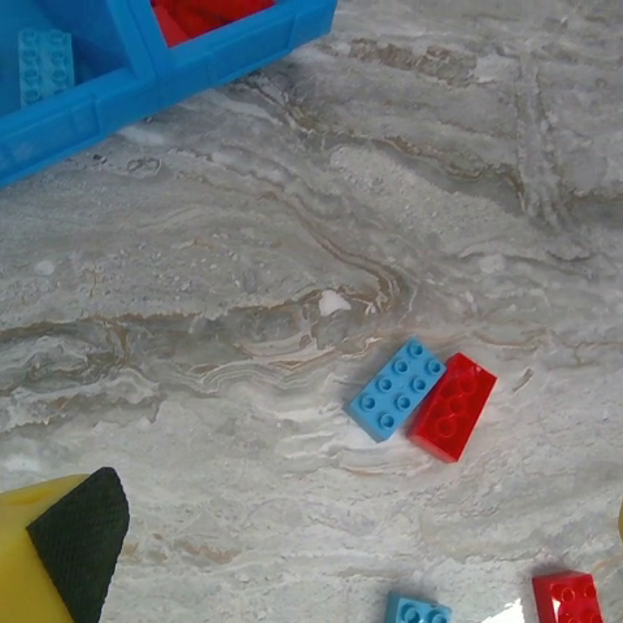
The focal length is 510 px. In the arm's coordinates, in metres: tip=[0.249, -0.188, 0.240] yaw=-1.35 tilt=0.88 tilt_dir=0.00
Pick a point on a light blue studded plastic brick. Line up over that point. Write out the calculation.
Light blue studded plastic brick: pixel (393, 395)
Going straight down, the gripper lands at: (265, 520)
Offset right in the image ≈ 0.072 m
Offset up in the image ≈ 0.073 m
Image right, in the arm's axes = (cos(yaw), sin(yaw)) = (cos(-1.35), sin(-1.35)) = (0.219, -0.976)
Image up, in the arm's axes = (-sin(yaw), cos(yaw)) = (0.976, 0.219)
Move = offset right × image right + offset up × image up = 0.072 × (0.219, -0.976) + 0.073 × (0.976, 0.219) = (0.087, -0.054) m
Goal = tip + move = (0.249, -0.188) + (0.087, -0.054) = (0.336, -0.242) m
Distance to move = √(0.087² + (-0.054)²) = 0.102 m
Lined up before the move (within 0.02 m)? 0.102 ≥ 0.02, so no
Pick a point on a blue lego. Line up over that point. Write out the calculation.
Blue lego: pixel (47, 57)
Going straight down, the gripper lands at: (265, 520)
Offset right in the image ≈ -0.168 m
Offset up in the image ≈ 0.279 m
Image right, in the arm's axes = (cos(yaw), sin(yaw)) = (cos(-1.35), sin(-1.35)) = (0.219, -0.976)
Image up, in the arm's axes = (-sin(yaw), cos(yaw)) = (0.976, 0.219)
Move = offset right × image right + offset up × image up = -0.168 × (0.219, -0.976) + 0.279 × (0.976, 0.219) = (0.236, 0.225) m
Goal = tip + move = (0.249, -0.188) + (0.236, 0.225) = (0.485, 0.037) m
Distance to move = √(0.236² + 0.225²) = 0.326 m
Lined up before the move (within 0.02 m)? 0.326 ≥ 0.02, so no
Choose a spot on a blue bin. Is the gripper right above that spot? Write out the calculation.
Blue bin: pixel (130, 77)
Going straight down, the gripper lands at: (265, 520)
Offset right in the image ≈ -0.106 m
Offset up in the image ≈ 0.244 m
Image right, in the arm's axes = (cos(yaw), sin(yaw)) = (cos(-1.35), sin(-1.35)) = (0.219, -0.976)
Image up, in the arm's axes = (-sin(yaw), cos(yaw)) = (0.976, 0.219)
Move = offset right × image right + offset up × image up = -0.106 × (0.219, -0.976) + 0.244 × (0.976, 0.219) = (0.215, 0.157) m
Goal = tip + move = (0.249, -0.188) + (0.215, 0.157) = (0.464, -0.031) m
Distance to move = √(0.215² + 0.157²) = 0.266 m
Lined up (within 0.02 m)? 0.266 ≥ 0.02, so no
